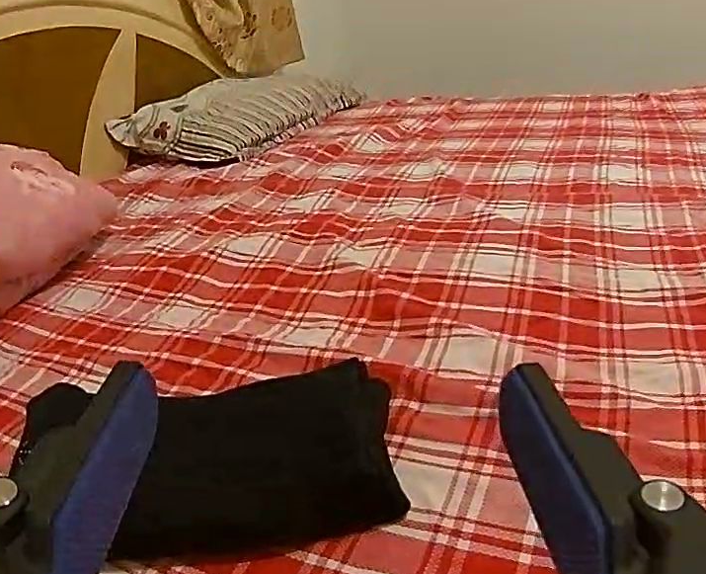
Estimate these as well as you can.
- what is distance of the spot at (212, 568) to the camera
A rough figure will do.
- About 14 in.
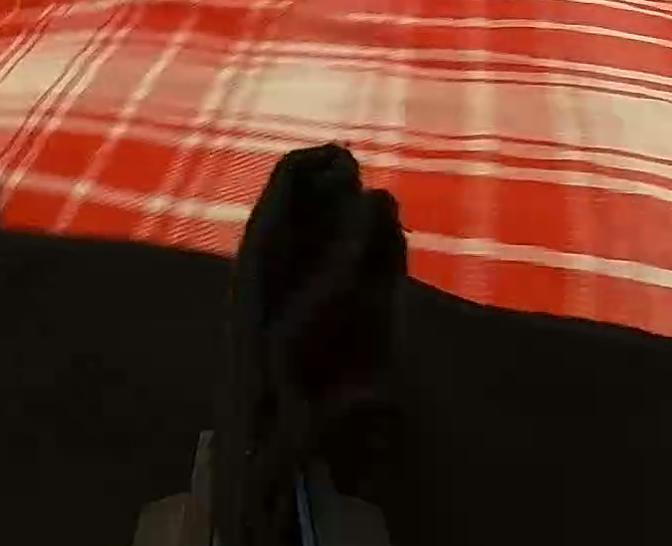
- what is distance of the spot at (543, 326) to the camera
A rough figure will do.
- About 7 in.
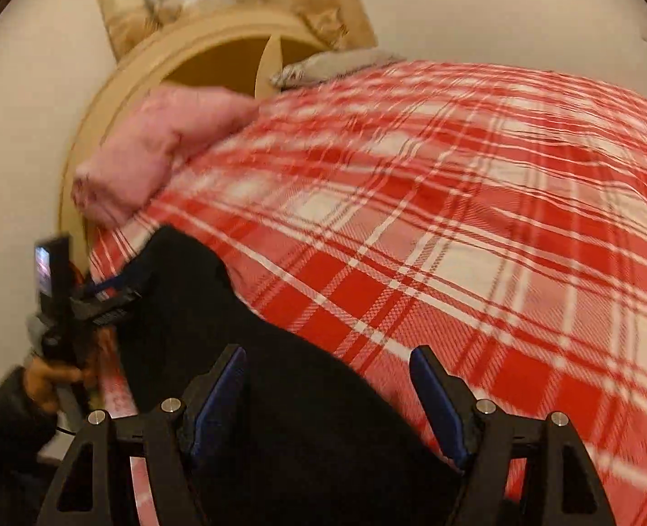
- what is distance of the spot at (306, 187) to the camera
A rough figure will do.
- About 13 in.
